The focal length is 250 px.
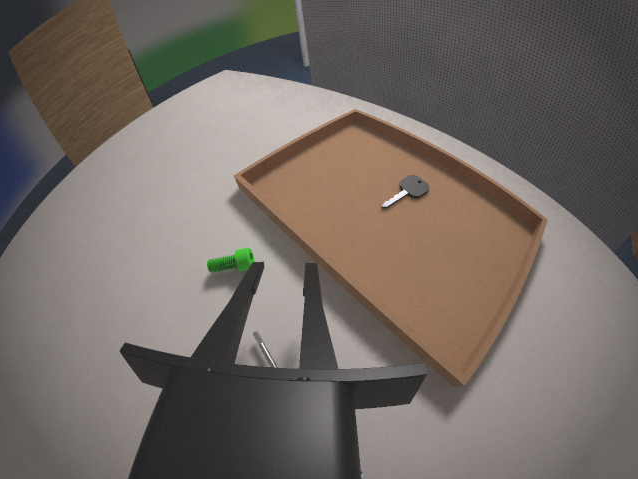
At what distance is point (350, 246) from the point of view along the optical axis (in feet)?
0.686

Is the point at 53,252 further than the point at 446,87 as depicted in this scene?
No

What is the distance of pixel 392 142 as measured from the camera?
288mm

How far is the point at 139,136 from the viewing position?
42.3 cm

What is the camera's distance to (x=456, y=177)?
0.805 ft

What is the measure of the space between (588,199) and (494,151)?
297 millimetres

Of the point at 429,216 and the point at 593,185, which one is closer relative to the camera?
the point at 429,216

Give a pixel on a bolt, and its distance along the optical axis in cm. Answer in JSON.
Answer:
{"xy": [232, 261], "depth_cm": 19.9}

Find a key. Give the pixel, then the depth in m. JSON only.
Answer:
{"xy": [410, 189], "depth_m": 0.235}

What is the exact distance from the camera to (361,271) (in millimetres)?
195

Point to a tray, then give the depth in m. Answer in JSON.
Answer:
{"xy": [409, 243], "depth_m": 0.205}

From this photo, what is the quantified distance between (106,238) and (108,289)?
89mm

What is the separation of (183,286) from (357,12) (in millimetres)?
809

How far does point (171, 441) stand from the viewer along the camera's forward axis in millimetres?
46

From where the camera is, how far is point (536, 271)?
175mm

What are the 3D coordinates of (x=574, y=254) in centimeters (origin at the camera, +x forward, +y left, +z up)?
(17.5, -28.2, -1.6)

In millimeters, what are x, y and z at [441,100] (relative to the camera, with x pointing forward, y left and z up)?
(561, -336, 381)

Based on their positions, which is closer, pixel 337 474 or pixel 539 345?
pixel 337 474

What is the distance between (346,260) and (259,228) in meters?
0.089

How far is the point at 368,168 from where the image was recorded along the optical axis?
263 millimetres
